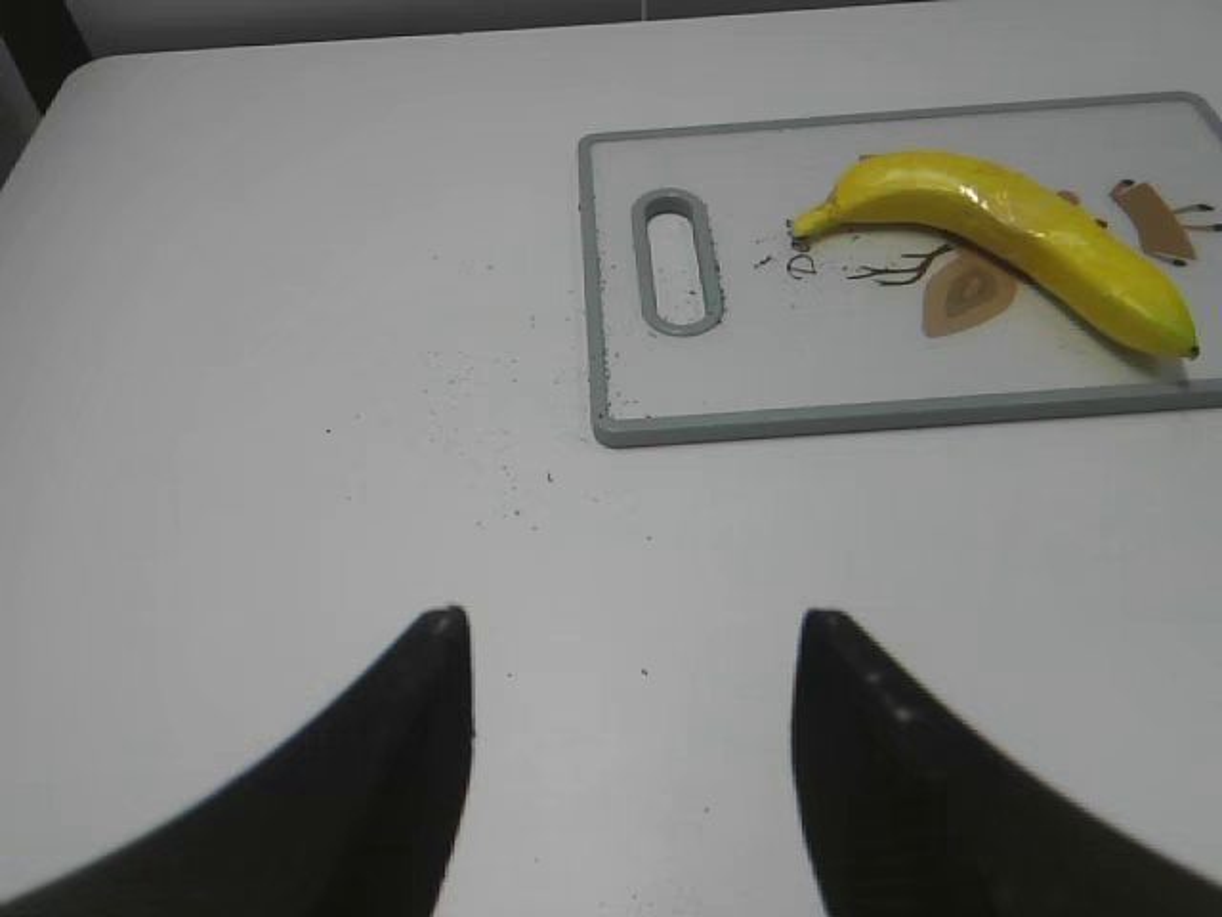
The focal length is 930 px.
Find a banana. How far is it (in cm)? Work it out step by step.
Location: (974, 199)
Edges: (839, 182), (1180, 294)
Apparent span = √((1180 − 839)² + (294 − 182)²) = 359 px
Actual span ≈ 16.3 cm
Distance from the camera = focal length × actual span ÷ apparent span = 930 × 16.3 ÷ 359 = 42.2 cm
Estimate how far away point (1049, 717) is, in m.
0.33
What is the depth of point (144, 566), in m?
0.40
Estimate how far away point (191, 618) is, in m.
0.38
